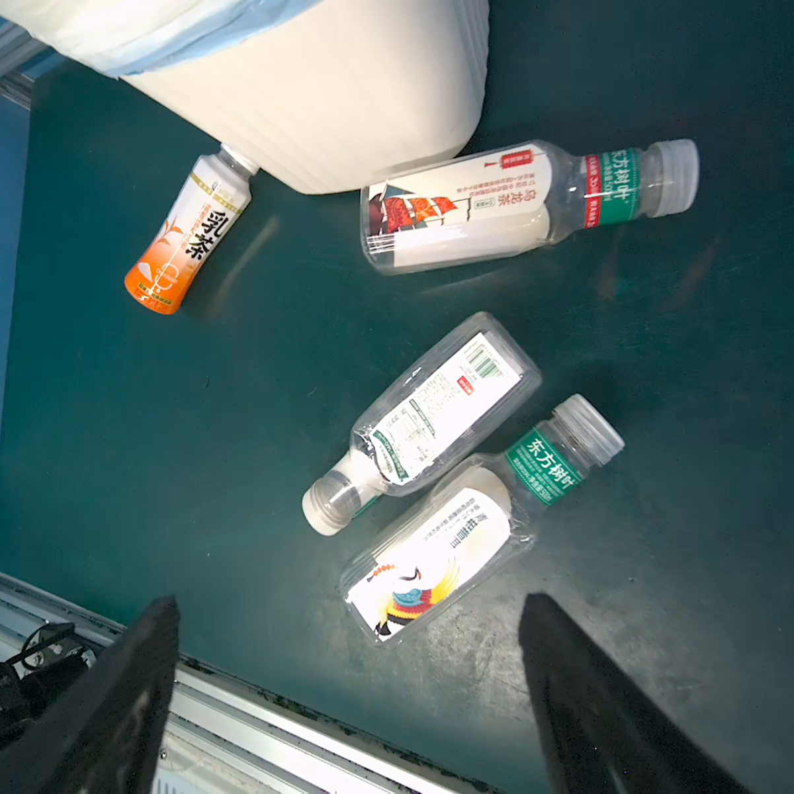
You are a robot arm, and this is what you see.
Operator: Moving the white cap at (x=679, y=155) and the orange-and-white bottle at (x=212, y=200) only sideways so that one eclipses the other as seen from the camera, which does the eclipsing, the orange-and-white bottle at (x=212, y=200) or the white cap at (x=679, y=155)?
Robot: the white cap
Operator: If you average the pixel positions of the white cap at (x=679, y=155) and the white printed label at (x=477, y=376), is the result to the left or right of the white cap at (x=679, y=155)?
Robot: left
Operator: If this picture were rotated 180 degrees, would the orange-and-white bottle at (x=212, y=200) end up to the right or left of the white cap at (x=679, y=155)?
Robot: right
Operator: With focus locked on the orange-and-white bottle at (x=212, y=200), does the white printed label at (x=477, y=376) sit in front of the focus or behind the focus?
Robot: in front of the focus
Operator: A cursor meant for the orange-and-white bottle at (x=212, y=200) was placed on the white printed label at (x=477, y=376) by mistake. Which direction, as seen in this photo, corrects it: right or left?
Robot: left
